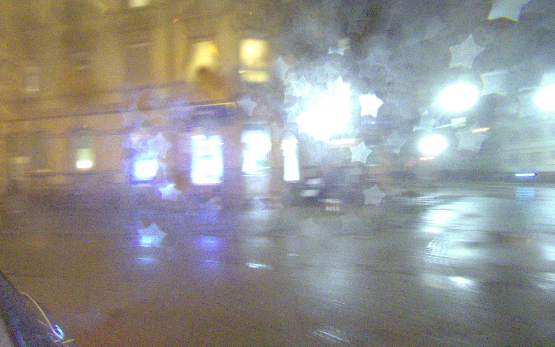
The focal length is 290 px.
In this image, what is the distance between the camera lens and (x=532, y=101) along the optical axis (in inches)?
1452

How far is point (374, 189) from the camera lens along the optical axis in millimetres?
8306

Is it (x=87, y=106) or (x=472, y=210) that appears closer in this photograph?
(x=472, y=210)

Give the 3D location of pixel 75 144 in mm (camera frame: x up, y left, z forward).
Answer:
(1404, 10010, 14636)

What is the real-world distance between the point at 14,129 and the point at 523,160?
52291mm

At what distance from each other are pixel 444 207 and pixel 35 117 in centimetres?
1998

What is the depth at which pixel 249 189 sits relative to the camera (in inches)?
503

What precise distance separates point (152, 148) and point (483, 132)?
57.4m

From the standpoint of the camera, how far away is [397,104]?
973 cm

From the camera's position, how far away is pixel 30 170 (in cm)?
1509

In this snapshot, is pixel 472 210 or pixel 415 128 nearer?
pixel 472 210

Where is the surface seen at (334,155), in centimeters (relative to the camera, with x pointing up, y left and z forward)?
(106, -383, 1823)

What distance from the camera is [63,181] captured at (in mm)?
14496

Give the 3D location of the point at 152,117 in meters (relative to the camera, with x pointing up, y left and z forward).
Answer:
(2.45, 5.58, 13.31)

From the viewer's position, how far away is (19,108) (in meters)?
15.2

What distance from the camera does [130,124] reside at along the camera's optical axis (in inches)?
536

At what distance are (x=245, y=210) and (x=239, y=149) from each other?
2.56 metres

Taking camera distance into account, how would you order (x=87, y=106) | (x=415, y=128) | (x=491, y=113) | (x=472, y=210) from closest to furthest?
(x=472, y=210) < (x=87, y=106) < (x=415, y=128) < (x=491, y=113)

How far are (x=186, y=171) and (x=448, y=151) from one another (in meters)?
61.3

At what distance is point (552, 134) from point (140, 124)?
149 feet

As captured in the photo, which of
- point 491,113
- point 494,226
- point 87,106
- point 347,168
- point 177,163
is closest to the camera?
point 494,226

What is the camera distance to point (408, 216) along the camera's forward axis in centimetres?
929
